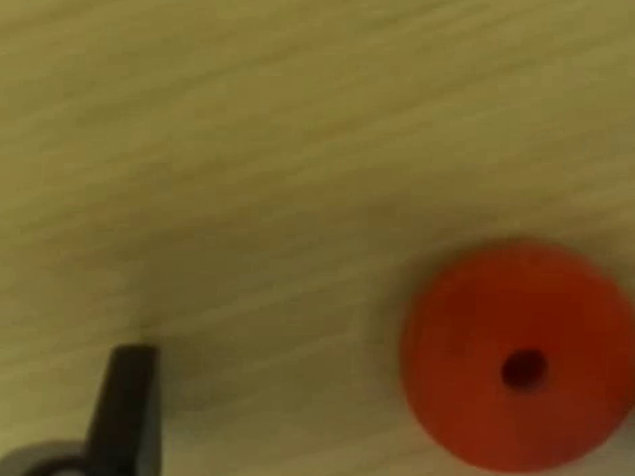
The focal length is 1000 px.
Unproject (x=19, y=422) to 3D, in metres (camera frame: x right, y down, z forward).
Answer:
(-0.050, 0.031, 0.162)

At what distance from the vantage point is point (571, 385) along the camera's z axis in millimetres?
155

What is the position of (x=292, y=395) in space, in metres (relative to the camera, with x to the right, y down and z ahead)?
(-0.004, 0.026, 0.164)

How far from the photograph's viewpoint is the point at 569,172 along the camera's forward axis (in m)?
0.156

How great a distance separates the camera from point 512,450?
0.159 meters

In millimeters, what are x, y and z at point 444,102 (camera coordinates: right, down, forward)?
(19, -20, 151)

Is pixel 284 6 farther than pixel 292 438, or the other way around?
pixel 292 438

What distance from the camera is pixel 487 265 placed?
0.498ft

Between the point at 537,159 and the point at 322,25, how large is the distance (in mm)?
39

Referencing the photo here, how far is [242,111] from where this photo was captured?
149 mm

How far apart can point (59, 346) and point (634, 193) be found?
0.307 ft

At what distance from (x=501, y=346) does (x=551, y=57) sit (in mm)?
44

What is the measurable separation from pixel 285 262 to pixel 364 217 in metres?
0.014

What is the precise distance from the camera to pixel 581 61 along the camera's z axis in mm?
151

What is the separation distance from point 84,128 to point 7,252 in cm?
2.4

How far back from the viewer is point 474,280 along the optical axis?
151 millimetres

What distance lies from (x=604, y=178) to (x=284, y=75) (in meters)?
0.052

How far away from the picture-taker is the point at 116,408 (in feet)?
0.433

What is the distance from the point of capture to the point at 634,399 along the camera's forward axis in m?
0.156
